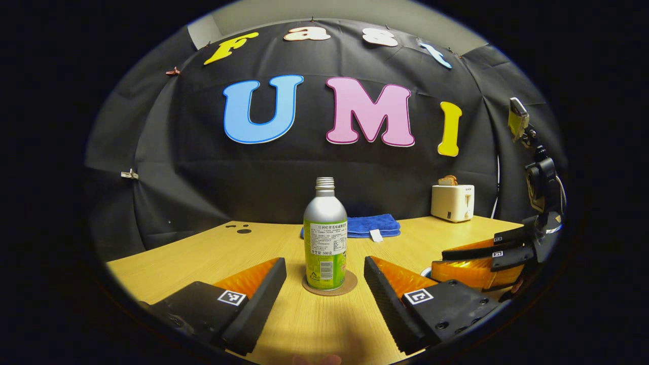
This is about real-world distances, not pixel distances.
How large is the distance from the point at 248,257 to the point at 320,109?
1.848 ft

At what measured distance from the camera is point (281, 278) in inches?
4.68

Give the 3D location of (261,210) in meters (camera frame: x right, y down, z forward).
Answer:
(-0.235, 0.102, 0.574)

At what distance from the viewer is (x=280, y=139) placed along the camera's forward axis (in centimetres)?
51.5

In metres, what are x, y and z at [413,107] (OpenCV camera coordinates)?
(0.391, -0.388, 0.549)

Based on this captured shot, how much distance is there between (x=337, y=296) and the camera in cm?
20.8

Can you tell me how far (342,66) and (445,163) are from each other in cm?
68.7

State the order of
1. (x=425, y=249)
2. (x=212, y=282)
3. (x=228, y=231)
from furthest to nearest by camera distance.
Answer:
(x=228, y=231) > (x=425, y=249) > (x=212, y=282)

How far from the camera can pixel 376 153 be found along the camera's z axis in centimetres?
56.5

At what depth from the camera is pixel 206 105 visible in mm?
473

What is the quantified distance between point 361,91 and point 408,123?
23.9 centimetres

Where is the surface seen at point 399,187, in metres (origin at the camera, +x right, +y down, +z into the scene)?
(0.304, 0.005, 0.606)

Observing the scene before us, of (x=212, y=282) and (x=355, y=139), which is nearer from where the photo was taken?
(x=212, y=282)

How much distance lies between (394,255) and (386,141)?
1.456ft

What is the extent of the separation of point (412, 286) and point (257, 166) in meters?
0.56

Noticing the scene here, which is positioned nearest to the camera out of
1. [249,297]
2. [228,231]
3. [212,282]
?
[249,297]

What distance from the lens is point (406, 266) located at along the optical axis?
280mm

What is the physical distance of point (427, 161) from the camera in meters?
0.60

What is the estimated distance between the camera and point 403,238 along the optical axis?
17.84 inches

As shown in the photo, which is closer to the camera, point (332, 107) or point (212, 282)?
point (212, 282)

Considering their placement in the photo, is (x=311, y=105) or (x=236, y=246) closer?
(x=236, y=246)

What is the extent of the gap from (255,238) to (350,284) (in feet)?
1.14

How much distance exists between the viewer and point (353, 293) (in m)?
0.21
